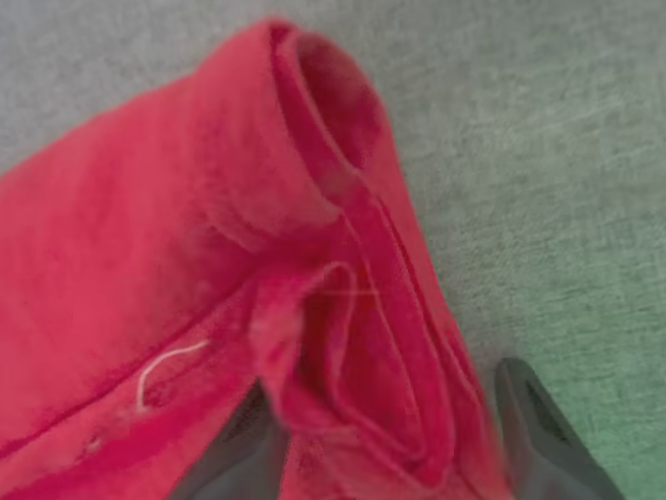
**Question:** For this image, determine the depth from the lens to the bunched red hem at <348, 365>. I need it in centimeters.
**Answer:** ~9.2 cm

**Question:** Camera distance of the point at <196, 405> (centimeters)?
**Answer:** ~10.5 cm

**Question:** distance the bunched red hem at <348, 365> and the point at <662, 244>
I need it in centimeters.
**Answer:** ~6.0 cm

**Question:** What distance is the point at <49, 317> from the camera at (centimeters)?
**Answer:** ~10.8 cm

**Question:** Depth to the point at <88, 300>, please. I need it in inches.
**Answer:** ~4.1 in

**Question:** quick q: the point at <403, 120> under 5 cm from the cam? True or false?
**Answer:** false

